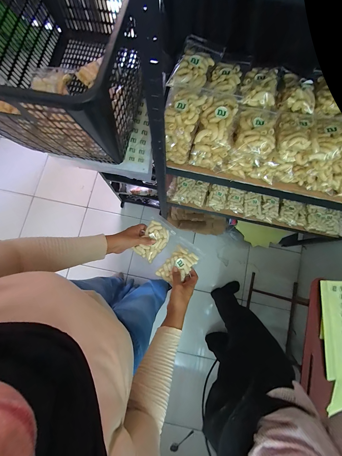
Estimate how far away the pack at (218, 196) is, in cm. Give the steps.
Edge pixels: (220, 185), (215, 211)
Actual size: about 12.1 cm
Apparent size = sqrt((220 - 215)^2 + (211 - 185)^2) = 26 px
Focal length: about 200 px
Distance from the camera = focal length * actual size / apparent size = 200 * 12.1 / 26 = 93.1 cm
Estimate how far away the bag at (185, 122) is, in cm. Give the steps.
Edge pixels: (189, 90), (168, 161)
Actual size: about 19.2 cm
Apparent size = sqrt((189 - 168)^2 + (161 - 90)^2) = 74 px
Distance from the camera = focal length * actual size / apparent size = 200 * 19.2 / 74 = 51.9 cm
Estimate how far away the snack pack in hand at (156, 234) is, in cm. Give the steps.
Edge pixels: (164, 222), (138, 254)
Actual size: about 12.7 cm
Apparent size = sqrt((164 - 138)^2 + (254 - 222)^2) = 41 px
Distance from the camera = focal length * actual size / apparent size = 200 * 12.7 / 41 = 62.0 cm
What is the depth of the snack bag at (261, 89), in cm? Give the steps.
Edge pixels: (259, 68), (259, 108)
Actual size: about 9.5 cm
Apparent size = 108 - 68 = 40 px
Distance from the camera = focal length * actual size / apparent size = 200 * 9.5 / 40 = 47.5 cm
